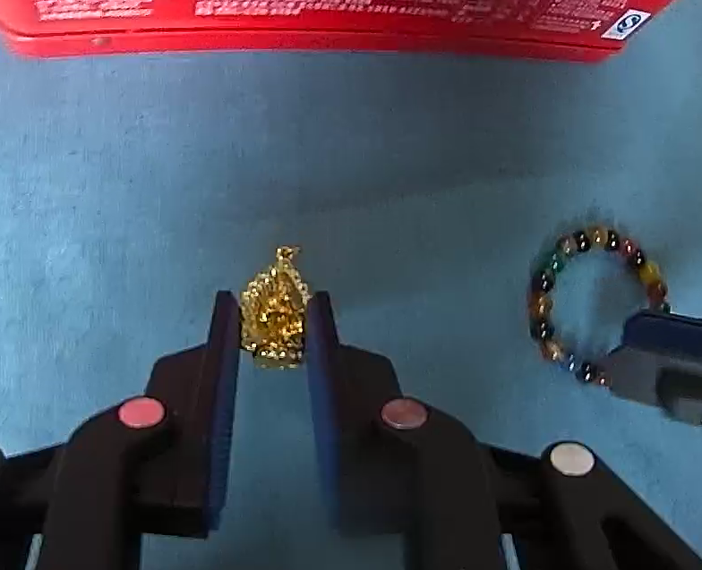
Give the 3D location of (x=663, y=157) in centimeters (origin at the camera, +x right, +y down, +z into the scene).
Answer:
(14.0, -4.8, 21.2)

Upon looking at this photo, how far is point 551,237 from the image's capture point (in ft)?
0.590

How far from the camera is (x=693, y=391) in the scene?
13.5 centimetres

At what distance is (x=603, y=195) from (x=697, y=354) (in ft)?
0.252

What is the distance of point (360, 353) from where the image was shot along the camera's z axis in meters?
0.101

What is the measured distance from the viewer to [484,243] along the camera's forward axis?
0.559ft

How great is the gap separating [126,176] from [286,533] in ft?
0.341

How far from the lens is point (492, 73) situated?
18.6cm

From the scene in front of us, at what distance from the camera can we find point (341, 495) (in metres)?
0.075

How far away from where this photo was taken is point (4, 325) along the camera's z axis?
11.9 centimetres

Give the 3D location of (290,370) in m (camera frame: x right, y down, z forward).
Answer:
(-0.015, 0.023, 0.142)

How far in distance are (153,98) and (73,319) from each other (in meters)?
0.066

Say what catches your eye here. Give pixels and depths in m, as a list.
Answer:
- gold pendant (276, 325): 0.128 m

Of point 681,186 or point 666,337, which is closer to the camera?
point 666,337

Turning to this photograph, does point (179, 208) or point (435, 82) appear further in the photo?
point (435, 82)

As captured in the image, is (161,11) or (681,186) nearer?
(161,11)

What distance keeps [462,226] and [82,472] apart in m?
0.132

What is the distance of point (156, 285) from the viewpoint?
0.134 meters
